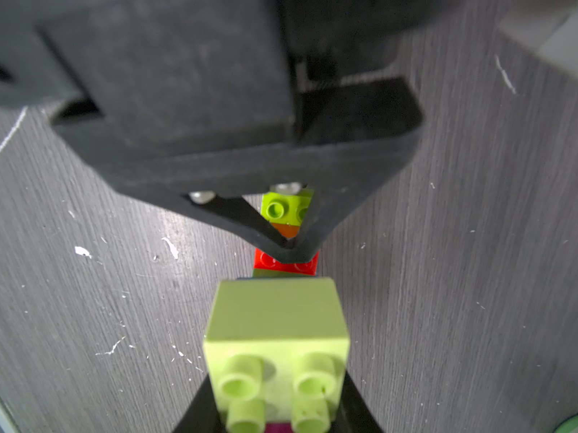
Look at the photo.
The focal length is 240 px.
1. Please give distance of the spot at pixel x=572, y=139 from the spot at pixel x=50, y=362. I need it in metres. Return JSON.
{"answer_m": 0.390}
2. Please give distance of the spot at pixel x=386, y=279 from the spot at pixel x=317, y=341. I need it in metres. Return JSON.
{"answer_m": 0.132}
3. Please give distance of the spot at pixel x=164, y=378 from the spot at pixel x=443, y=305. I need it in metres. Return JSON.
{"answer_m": 0.226}
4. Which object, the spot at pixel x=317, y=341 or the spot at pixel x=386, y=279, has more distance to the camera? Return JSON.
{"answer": "spot at pixel x=386, y=279"}
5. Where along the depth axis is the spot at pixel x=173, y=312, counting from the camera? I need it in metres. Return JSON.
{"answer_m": 0.177}
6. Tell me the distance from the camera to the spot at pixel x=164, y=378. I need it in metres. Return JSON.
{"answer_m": 0.198}
